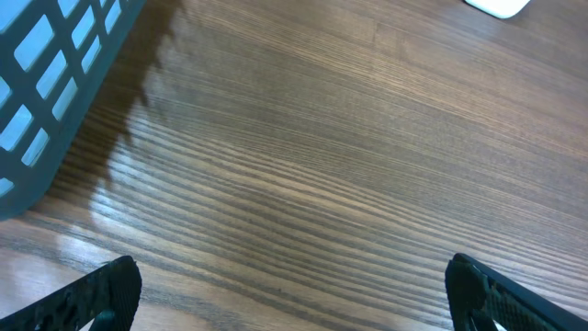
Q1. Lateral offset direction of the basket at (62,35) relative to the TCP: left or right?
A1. Relative to the end effector, the basket falls on the left.

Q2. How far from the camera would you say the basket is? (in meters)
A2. The basket appears at a camera distance of 0.152 m.

